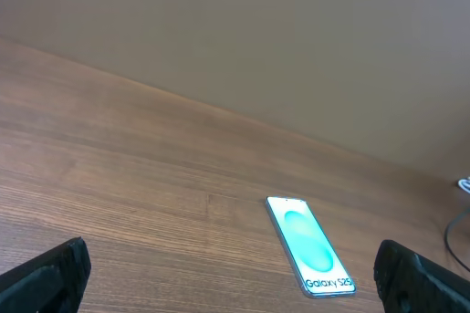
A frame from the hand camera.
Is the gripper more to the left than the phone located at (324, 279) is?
yes

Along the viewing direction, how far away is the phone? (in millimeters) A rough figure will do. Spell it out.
three hundred twenty-nine millimetres

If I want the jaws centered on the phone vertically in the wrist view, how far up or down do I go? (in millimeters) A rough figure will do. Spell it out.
down by two hundred three millimetres

